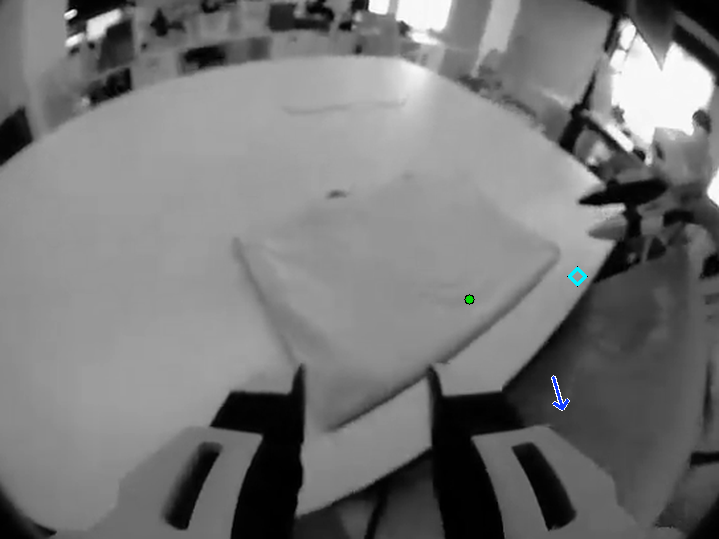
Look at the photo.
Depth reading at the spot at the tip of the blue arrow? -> 8.1 in
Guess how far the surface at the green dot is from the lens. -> 10.7 in
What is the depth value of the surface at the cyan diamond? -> 12.6 in
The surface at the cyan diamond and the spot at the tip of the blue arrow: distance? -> 8.2 in
